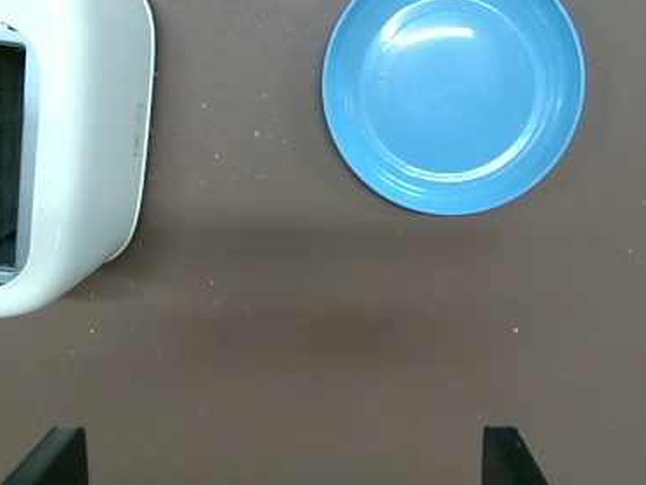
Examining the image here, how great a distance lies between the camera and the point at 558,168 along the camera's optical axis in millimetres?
538

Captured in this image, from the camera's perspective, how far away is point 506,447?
0.455 feet

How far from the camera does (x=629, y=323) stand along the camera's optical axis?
1.868 feet

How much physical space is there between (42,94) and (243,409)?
0.325m

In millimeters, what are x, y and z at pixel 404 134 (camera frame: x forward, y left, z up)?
(522, -64, 85)

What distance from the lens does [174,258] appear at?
55.1 centimetres

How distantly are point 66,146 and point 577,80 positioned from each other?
36.3 cm

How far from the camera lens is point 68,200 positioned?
38.0cm

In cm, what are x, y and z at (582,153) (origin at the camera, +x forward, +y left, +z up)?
(53.5, -21.0, 7.2)

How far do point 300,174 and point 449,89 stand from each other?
135 millimetres

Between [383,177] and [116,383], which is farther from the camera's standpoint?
[116,383]

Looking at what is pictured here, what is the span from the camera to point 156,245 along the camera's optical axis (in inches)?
21.58

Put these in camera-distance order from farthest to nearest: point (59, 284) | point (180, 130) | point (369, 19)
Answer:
point (180, 130) → point (369, 19) → point (59, 284)

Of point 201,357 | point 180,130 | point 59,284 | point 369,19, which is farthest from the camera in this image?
point 201,357

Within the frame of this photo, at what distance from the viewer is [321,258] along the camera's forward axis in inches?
21.76

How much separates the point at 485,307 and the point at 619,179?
151mm

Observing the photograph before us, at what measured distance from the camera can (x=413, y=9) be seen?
497 mm

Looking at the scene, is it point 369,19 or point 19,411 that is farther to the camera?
point 19,411

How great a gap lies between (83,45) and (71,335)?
0.282 meters

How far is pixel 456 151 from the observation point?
525 millimetres

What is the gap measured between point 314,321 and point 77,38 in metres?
0.298

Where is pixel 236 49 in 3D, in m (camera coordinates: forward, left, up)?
(0.512, 0.067, 0.150)

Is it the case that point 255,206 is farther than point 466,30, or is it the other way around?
point 255,206
